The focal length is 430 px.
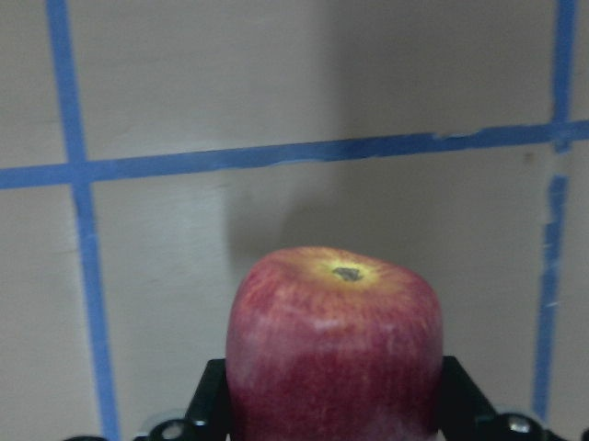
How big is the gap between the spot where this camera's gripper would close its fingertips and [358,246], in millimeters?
79

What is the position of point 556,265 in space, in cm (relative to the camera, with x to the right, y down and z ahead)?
(13.9, 2.3, 22.8)

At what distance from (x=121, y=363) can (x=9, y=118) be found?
0.445 ft

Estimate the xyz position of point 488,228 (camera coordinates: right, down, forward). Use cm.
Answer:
(10.0, 0.3, 22.3)

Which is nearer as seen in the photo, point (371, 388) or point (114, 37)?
point (371, 388)

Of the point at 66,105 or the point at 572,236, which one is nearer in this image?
the point at 66,105

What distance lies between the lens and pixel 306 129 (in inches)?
8.28

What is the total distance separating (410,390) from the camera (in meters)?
0.128

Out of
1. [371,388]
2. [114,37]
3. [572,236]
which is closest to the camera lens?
[371,388]

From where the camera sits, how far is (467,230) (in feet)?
0.730

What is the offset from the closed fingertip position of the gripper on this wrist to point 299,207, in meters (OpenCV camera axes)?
(-0.011, -0.065, 0.057)

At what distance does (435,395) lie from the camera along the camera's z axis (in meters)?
0.135

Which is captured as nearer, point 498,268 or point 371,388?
point 371,388

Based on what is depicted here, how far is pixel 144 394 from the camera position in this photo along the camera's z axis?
0.232 metres

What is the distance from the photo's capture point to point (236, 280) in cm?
22.3

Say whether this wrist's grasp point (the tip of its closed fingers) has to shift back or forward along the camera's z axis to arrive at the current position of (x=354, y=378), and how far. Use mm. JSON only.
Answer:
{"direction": "back", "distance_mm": 37}

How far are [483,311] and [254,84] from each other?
0.556ft

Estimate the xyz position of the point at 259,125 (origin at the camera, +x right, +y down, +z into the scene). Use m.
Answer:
(-0.018, -0.048, 0.209)

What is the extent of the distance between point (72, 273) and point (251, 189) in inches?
4.01

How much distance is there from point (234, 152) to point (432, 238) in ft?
0.364

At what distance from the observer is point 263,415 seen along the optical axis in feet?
0.412

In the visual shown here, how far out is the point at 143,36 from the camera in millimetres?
200

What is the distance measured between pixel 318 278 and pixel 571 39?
177mm

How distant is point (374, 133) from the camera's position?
0.212m

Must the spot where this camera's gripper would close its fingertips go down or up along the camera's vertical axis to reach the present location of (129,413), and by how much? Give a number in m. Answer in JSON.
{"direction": "down", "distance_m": 0.048}

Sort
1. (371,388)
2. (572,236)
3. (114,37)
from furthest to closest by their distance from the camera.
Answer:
(572,236)
(114,37)
(371,388)
